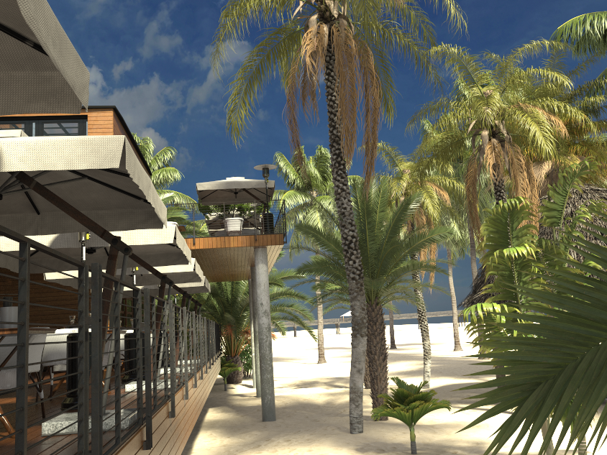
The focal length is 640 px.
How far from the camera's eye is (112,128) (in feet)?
58.9

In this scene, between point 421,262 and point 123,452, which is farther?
point 421,262

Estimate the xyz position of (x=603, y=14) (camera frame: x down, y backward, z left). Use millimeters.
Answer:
(-7525, -21911, -10581)

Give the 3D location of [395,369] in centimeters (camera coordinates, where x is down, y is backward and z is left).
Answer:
(778, -3498, -502)

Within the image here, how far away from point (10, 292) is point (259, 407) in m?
7.98

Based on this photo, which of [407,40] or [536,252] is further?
[407,40]

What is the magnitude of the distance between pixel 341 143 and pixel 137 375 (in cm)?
1027

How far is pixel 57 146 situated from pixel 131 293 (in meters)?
12.6

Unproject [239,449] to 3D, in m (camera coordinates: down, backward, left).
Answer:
(4.71, -13.75, 1.36)

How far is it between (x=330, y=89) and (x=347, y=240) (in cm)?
373

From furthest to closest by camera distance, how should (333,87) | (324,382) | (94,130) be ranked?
(324,382), (94,130), (333,87)

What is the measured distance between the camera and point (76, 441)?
13.7 ft

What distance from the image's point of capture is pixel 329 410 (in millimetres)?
19391

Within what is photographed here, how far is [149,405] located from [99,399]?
5.55 ft

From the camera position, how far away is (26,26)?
2.66 meters

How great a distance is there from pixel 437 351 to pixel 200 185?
37966 mm

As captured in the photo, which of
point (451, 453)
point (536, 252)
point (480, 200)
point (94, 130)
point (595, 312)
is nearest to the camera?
point (595, 312)

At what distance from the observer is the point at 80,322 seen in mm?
3050

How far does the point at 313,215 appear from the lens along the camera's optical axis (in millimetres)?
46017

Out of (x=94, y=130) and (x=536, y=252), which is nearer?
(x=536, y=252)

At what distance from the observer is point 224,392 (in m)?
27.8

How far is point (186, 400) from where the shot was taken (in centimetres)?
852

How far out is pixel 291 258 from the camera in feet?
154
